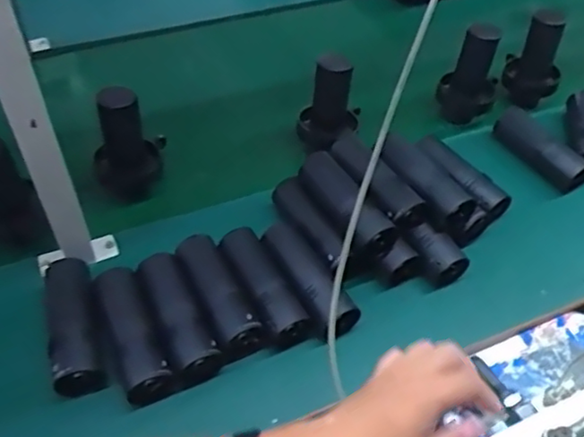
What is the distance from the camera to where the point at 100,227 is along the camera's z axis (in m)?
0.881

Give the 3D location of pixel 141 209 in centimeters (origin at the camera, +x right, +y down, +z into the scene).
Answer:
(-22.1, -1.4, 88.4)

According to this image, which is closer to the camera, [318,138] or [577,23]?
[318,138]

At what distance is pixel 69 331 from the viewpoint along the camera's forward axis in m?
0.656

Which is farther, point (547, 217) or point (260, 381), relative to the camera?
point (547, 217)

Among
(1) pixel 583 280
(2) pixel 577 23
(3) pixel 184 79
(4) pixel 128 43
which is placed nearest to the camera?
(1) pixel 583 280

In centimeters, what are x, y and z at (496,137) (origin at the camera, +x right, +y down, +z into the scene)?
(34.2, -13.6, 100.2)

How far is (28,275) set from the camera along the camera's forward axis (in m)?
0.798

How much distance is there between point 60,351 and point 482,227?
0.571 meters

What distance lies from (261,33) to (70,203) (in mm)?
758

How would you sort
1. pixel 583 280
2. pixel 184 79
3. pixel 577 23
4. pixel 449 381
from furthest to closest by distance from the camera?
pixel 577 23 → pixel 184 79 → pixel 583 280 → pixel 449 381

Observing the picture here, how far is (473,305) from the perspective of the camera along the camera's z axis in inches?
31.05

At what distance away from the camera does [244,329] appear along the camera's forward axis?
2.264 ft

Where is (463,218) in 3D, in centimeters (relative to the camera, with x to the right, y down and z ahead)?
(23.0, -0.1, 80.2)

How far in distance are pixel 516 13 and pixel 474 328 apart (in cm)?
106.5

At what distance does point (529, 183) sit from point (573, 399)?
477 millimetres

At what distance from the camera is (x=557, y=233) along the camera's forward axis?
884 millimetres

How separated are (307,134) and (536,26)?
17.77 inches

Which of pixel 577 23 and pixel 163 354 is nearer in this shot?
pixel 163 354

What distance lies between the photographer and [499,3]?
149.3 centimetres

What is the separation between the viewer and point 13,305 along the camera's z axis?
78.1 cm

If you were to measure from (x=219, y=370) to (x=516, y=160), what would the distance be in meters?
0.591

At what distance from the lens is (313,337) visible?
740 mm
